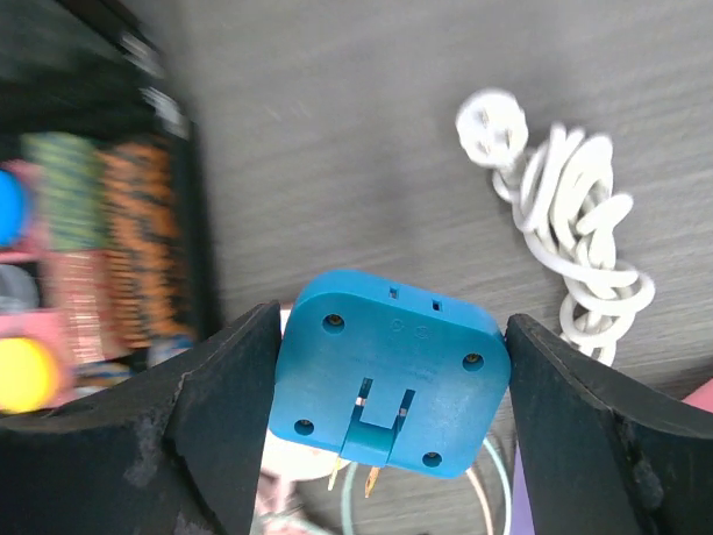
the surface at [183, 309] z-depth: 30.5 cm
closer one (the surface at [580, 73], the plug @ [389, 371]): the plug @ [389, 371]
